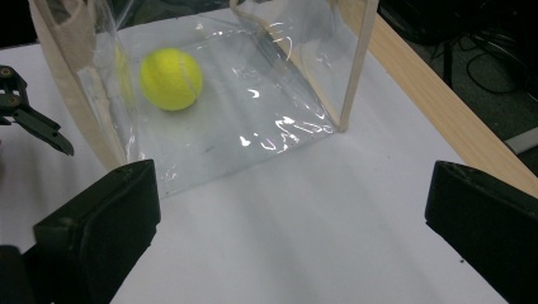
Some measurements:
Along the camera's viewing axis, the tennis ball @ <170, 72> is 28 cm out.
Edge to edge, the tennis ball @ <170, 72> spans 7 cm.
